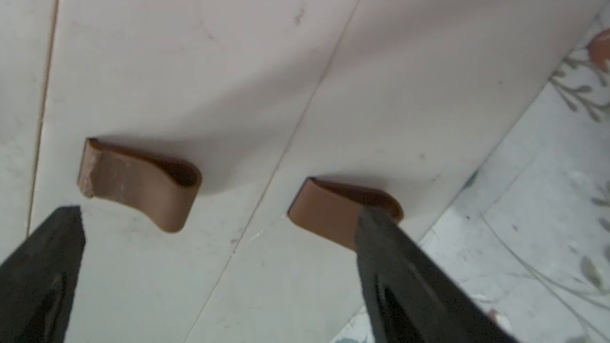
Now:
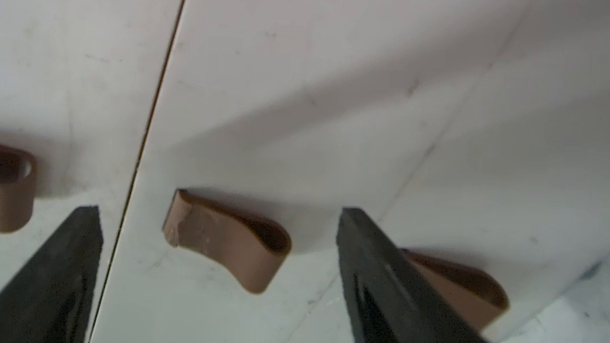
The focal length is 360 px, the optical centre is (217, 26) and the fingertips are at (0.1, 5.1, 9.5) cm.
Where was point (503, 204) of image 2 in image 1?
[392, 126]
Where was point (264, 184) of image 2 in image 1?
[171, 124]
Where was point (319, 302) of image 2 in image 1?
[241, 240]
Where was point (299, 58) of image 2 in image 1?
out of view
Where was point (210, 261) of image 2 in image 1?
[128, 208]
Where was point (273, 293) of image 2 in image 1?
[195, 235]
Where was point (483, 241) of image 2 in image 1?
[380, 162]
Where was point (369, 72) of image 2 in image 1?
[260, 8]
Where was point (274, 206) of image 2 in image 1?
[184, 146]
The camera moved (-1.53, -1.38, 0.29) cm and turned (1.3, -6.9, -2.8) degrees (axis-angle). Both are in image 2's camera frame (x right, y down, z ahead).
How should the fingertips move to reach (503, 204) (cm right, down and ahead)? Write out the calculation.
Match in image 1: (392, 126)
Lens distortion: small
With the camera's turn undone = (392, 126) rotated by (-1.3, 6.9, 2.8) degrees = (445, 152)
Parallax in x = 445 − 503 = -58 px
Pixels from centre = 445 − 217 = 228 px
Depth = (focal length × move right − pixels from centre × move ahead) / parallax = (360 × (-1.53) − 228 × 0.29) / (-58) = (-550.8 − 66.12) / (-58) = -616.92 / (-58) = 10.6 cm
Right of the camera ≈ 8.4 cm
Down from the camera ≈ 4.9 cm
Offset = (right, down, depth) − fingertips = (8.4, 4.9, 10.6) − (0.1, 5.1, 9.5) = (8.3, -0.2, 1.1) cm
Would the fingertips close on that exact spot? no
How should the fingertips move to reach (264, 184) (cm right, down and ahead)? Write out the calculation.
Match in image 1: (171, 124)
Lens distortion: small
With the camera's turn undone = (171, 124) rotated by (-1.3, 6.9, 2.8) degrees = (210, 131)
Parallax in x = 210 − 264 = -54 px
Pixels from centre = 210 − 217 = -7 px
Depth = (focal length × move right − pixels from centre × move ahead) / parallax = (360 × (-1.53) − (-7) × 0.29) / (-54) = (-550.8 − (-2.03)) / (-54) = -548.77 / (-54) = 10.2 cm
Right of the camera ≈ 1.3 cm
Down from the camera ≈ 4.2 cm
Offset = (right, down, depth) − fingertips = (1.3, 4.2, 10.2) − (0.1, 5.1, 9.5) = (1.2, -0.9, 0.7) cm
Would the fingertips close on that exact spot? maybe
